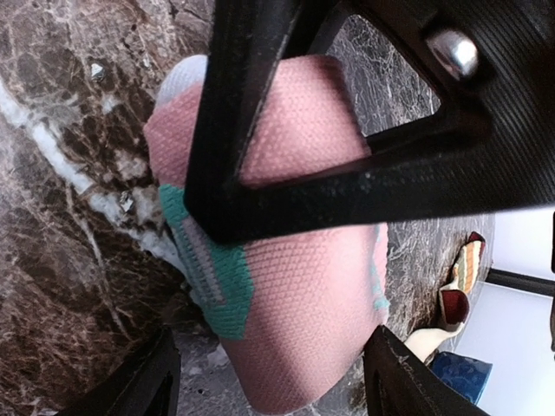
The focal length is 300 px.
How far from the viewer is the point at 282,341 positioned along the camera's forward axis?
6.9cm

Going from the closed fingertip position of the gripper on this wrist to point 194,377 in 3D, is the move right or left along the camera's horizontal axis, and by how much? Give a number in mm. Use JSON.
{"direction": "left", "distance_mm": 30}

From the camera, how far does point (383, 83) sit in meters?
0.165

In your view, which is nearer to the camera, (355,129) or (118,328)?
(355,129)

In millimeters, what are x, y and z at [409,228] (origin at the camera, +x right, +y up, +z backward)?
(106, -15, -207)

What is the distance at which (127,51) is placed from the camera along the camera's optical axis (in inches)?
2.96

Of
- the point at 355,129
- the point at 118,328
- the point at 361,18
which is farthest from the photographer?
the point at 361,18

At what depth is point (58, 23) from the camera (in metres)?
0.060

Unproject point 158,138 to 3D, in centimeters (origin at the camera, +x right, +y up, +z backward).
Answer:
(-2.7, 1.7, -6.9)

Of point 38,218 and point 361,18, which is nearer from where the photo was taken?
point 38,218

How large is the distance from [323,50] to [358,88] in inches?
3.54

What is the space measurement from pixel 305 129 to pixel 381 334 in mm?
66

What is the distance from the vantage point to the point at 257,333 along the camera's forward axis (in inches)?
2.78

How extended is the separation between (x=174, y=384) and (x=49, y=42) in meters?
0.115

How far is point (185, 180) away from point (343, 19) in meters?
0.057

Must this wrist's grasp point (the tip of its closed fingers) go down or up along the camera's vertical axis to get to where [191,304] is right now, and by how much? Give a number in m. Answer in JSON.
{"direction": "up", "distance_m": 0.017}

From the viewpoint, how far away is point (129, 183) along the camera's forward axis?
0.270ft

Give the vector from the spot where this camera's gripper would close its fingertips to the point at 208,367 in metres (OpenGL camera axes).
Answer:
(-0.025, -0.012, -0.013)

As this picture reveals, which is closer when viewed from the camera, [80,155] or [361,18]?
[80,155]

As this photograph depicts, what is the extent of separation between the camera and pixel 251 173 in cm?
6.0

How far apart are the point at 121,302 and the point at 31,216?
39 millimetres

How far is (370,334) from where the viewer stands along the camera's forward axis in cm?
8.2

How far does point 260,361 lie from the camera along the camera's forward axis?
0.073 meters

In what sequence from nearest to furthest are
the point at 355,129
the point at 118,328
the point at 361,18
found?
the point at 355,129 → the point at 118,328 → the point at 361,18

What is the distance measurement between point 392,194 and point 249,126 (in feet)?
0.097

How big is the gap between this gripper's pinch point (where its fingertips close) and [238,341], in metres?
0.025

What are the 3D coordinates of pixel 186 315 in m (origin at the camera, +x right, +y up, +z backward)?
(-0.030, -0.039, -0.099)
